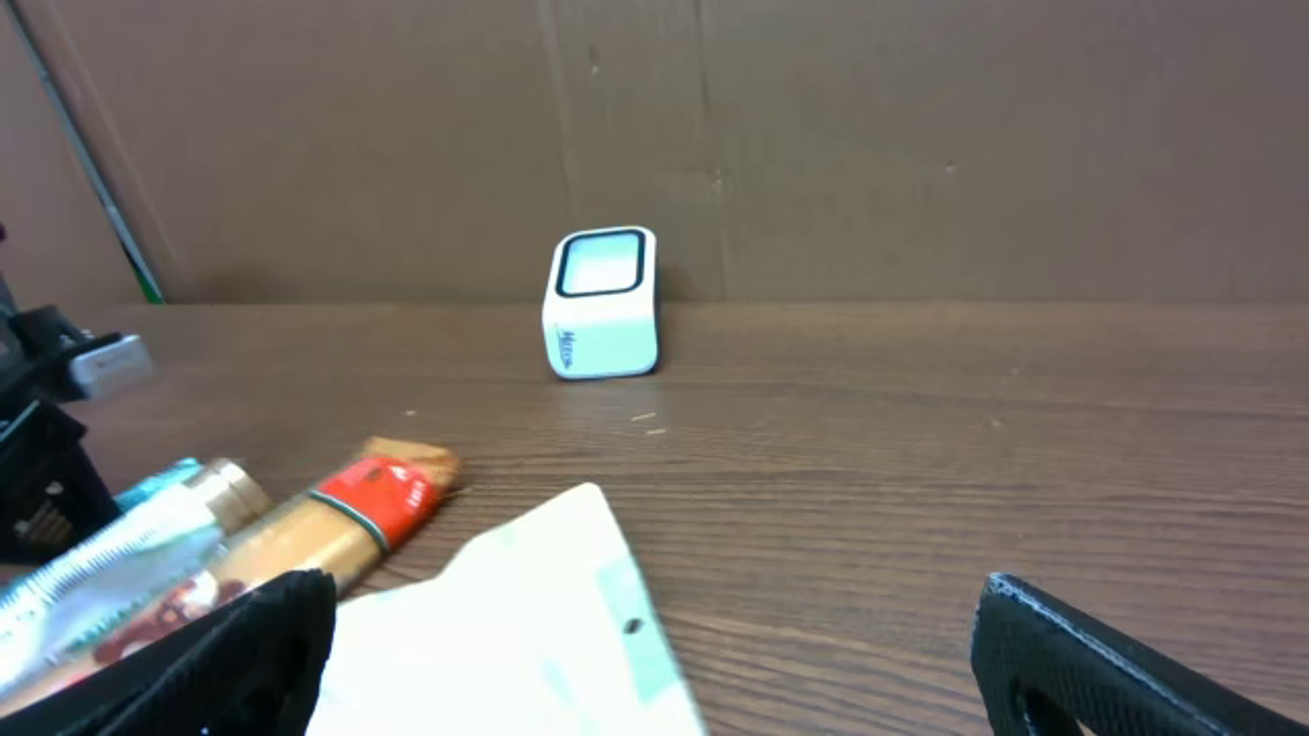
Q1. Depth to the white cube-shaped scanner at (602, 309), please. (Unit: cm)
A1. 52 centimetres

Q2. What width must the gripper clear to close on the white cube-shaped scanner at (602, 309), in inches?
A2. 4 inches

